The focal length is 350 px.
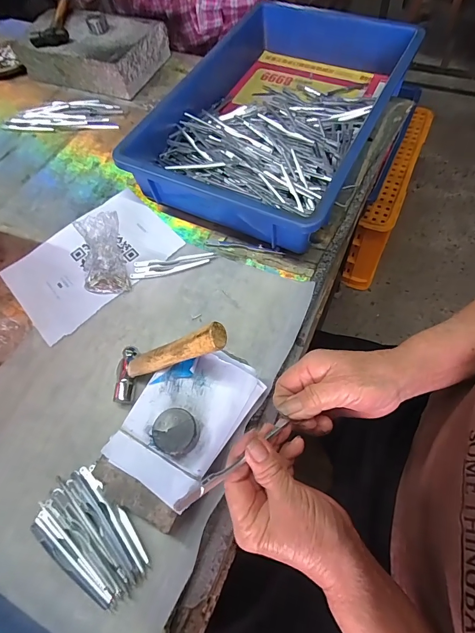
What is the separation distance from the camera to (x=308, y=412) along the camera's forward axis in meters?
0.279

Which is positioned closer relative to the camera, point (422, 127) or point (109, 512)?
point (109, 512)

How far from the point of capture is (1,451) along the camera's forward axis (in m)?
0.370

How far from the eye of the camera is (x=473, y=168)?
111.6 centimetres

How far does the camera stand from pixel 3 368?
41.4cm

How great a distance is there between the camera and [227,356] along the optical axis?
0.352 metres

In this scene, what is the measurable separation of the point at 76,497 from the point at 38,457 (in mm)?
65

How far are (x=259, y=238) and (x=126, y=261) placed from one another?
0.178m

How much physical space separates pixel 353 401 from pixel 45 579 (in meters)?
0.311

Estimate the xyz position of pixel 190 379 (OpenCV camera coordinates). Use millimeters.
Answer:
(-46, 62, 346)

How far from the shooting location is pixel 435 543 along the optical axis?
0.245 metres

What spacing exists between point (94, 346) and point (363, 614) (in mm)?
352

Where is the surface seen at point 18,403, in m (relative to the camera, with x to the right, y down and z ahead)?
(-0.240, 0.095, 0.395)

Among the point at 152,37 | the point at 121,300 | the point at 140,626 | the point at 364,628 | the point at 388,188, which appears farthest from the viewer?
the point at 388,188

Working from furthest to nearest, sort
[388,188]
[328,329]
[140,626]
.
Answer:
[328,329], [388,188], [140,626]

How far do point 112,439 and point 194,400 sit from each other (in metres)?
0.082

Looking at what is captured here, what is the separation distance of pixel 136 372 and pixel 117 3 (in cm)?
76.8

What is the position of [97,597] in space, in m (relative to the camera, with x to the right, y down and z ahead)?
(-0.120, 0.241, 0.305)

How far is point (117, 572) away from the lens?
31.0cm

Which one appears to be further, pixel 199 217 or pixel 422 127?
pixel 422 127

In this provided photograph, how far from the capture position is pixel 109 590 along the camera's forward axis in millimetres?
305

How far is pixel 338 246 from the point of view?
0.440m

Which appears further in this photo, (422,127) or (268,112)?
(422,127)
